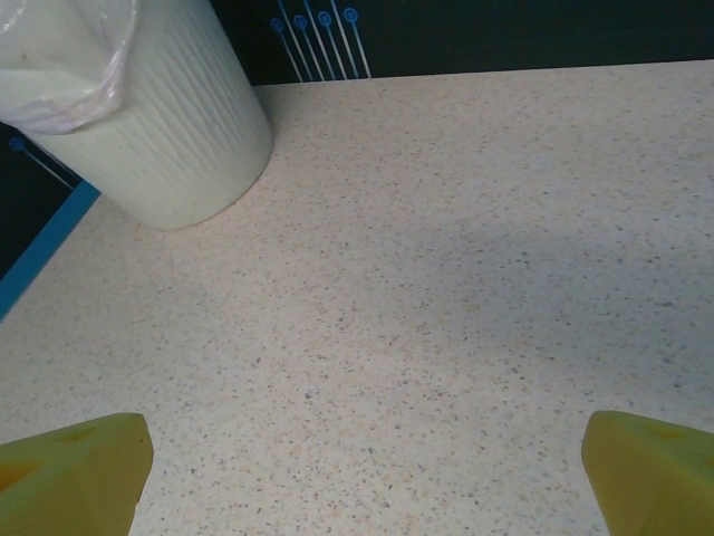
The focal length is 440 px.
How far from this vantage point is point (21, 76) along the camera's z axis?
0.348m

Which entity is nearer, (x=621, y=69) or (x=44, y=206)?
(x=621, y=69)

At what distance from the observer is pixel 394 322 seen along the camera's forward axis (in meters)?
0.379

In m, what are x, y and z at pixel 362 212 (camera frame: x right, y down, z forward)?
(0.004, -0.063, 0.460)

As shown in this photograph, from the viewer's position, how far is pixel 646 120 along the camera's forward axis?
41.1 centimetres

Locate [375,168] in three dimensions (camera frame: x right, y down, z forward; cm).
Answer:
(1.9, -11.7, 49.0)

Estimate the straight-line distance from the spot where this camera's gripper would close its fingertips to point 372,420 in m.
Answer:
0.259

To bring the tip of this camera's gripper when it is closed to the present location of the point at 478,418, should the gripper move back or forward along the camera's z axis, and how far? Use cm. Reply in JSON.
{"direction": "forward", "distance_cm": 22.3}

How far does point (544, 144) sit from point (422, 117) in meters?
0.146

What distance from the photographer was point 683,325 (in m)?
0.306

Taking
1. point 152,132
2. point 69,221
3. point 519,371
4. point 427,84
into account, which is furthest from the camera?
point 69,221

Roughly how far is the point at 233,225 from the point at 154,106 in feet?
0.503

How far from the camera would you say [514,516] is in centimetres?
27.7

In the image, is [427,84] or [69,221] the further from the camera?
[69,221]

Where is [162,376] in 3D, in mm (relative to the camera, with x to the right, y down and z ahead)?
(-192, 102, 424)

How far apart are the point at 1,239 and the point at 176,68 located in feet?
1.412

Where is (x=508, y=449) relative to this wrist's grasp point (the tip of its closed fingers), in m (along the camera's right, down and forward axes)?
(0.102, 0.087, 0.206)

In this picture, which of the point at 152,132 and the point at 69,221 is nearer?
the point at 152,132

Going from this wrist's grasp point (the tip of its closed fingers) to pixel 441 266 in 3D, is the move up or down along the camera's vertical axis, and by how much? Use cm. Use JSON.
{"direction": "up", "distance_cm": 4.0}

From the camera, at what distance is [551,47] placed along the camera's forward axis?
47.0 centimetres

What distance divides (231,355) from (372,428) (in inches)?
6.19

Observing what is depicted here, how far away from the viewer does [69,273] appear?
56.3cm

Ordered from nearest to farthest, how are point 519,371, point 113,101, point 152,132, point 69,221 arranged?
point 519,371 → point 113,101 → point 152,132 → point 69,221

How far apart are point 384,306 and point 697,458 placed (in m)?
0.323

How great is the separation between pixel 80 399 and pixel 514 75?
590mm

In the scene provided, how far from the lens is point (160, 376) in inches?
16.74

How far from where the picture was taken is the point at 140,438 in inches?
3.53
